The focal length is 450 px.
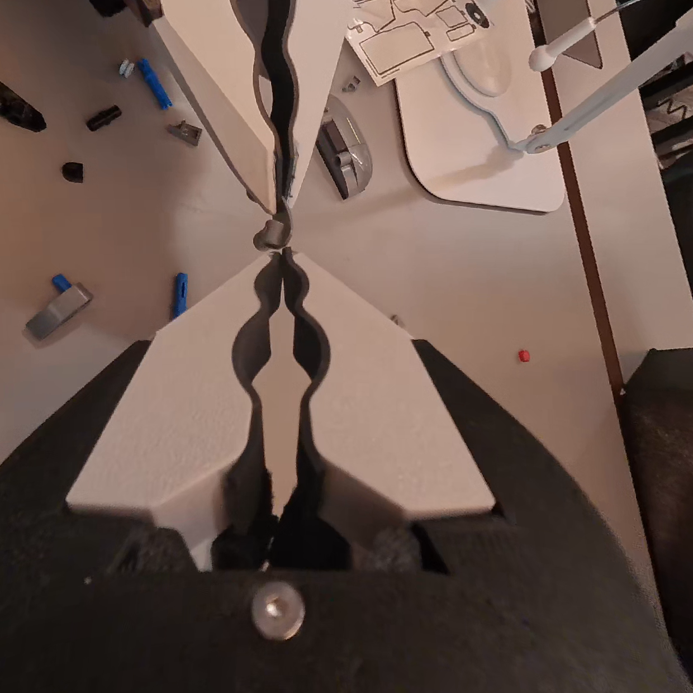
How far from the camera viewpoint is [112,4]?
0.12 m

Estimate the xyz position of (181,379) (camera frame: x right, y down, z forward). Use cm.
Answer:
(-3.2, 0.6, 8.2)

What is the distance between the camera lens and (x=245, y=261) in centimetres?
21.4

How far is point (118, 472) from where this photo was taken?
6.6 cm

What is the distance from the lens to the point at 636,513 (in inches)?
15.05

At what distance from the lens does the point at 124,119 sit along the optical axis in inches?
7.22

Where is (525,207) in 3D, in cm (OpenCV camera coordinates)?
(12.8, -10.7, 34.9)

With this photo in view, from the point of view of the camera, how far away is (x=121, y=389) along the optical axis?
7.8 cm

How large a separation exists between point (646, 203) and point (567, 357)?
8.82 inches

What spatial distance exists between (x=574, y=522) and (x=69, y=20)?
252mm

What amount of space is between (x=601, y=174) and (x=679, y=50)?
0.20 metres

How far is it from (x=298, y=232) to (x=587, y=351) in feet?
0.84

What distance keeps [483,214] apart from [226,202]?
19.3 centimetres

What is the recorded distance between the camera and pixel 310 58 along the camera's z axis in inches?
4.94

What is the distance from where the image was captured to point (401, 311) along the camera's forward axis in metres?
0.27

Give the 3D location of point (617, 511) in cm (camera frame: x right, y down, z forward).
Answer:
(18.6, 11.2, 36.9)

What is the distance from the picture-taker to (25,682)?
0.143 feet
